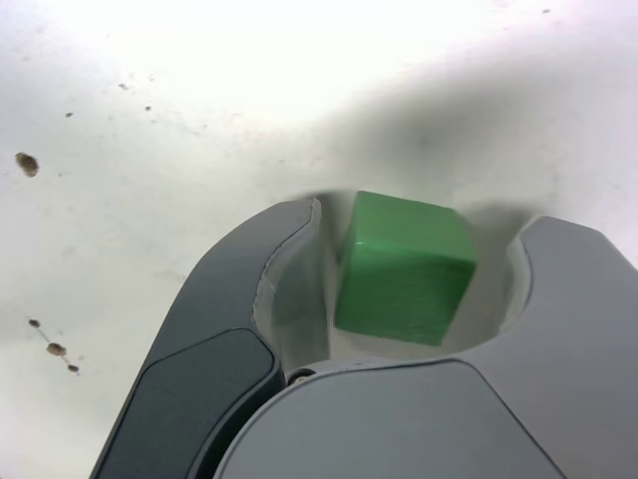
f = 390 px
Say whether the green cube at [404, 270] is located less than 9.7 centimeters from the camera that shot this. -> No.
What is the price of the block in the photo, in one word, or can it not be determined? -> Unknown
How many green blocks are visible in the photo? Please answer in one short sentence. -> There is one green block visible.
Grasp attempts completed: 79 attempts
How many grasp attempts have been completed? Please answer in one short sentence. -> A total of 79 grasp attempts have been completed.
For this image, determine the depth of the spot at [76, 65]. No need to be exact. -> About 14 centimeters.
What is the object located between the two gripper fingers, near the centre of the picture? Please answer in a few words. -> A green cube.
